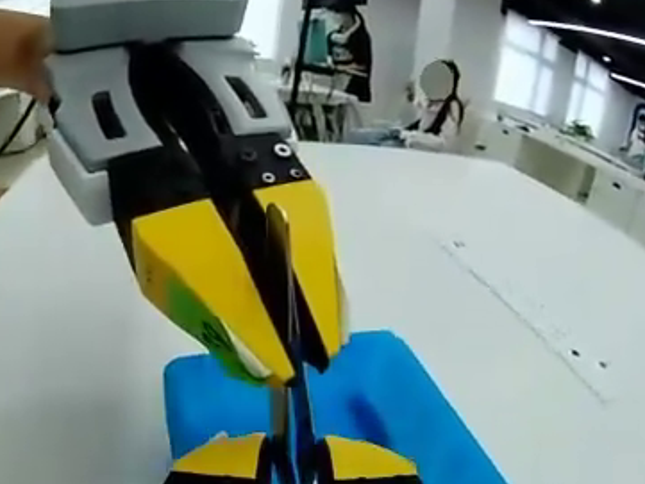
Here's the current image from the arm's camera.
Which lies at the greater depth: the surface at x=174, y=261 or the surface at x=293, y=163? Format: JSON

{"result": "surface at x=293, y=163"}

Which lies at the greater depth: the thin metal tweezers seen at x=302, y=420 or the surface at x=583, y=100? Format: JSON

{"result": "surface at x=583, y=100"}

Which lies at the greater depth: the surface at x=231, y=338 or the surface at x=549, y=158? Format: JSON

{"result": "surface at x=549, y=158"}

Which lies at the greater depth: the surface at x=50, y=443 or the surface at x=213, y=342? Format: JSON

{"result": "surface at x=50, y=443"}

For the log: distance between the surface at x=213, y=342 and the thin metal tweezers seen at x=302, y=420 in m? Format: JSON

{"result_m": 0.032}

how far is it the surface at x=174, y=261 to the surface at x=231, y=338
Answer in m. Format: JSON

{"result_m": 0.021}

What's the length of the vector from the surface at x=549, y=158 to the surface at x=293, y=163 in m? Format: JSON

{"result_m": 3.146}

